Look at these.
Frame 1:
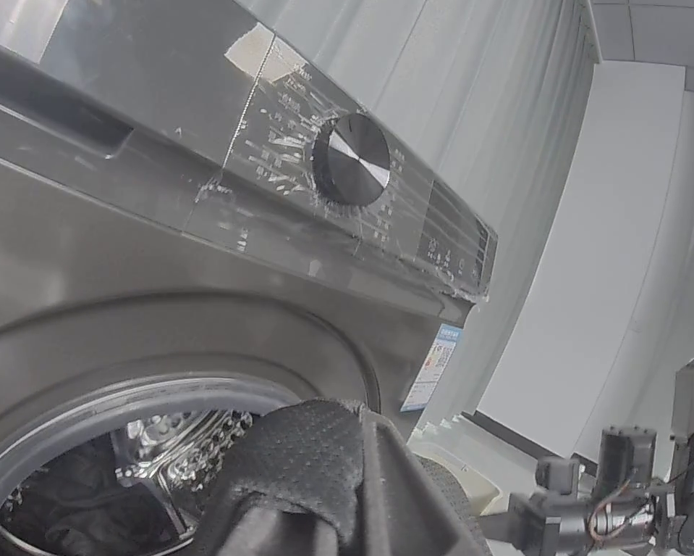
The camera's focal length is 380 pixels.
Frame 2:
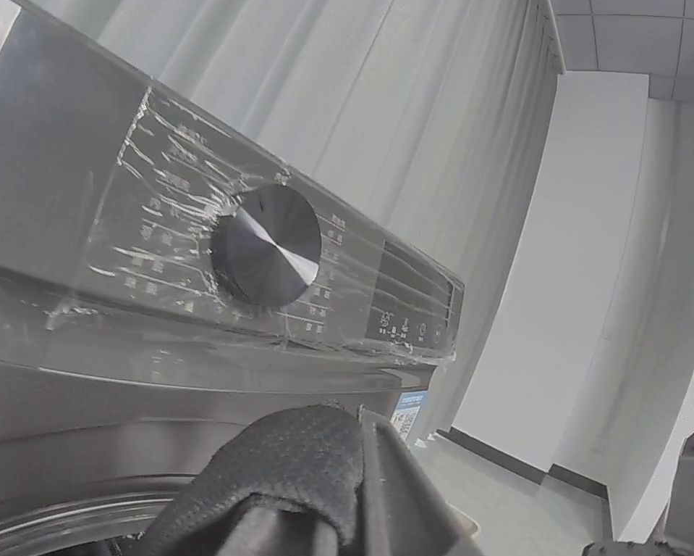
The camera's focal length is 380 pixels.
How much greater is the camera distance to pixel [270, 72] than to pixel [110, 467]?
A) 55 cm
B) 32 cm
A) 55 cm
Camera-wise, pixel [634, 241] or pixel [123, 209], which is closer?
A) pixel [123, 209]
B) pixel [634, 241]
A) pixel [123, 209]
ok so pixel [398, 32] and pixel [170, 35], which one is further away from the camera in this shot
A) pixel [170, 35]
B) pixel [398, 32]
B) pixel [398, 32]
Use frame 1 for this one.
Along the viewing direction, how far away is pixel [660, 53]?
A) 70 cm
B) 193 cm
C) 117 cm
B) 193 cm
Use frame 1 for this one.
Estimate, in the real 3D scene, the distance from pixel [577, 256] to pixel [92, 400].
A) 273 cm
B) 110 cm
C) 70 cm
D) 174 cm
A) 273 cm
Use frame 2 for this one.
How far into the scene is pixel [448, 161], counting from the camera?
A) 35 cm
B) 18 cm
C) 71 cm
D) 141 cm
D) 141 cm
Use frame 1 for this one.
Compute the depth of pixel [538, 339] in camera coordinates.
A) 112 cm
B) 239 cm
B) 239 cm
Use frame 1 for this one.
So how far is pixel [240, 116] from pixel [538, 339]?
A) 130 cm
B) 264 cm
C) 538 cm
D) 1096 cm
B) 264 cm
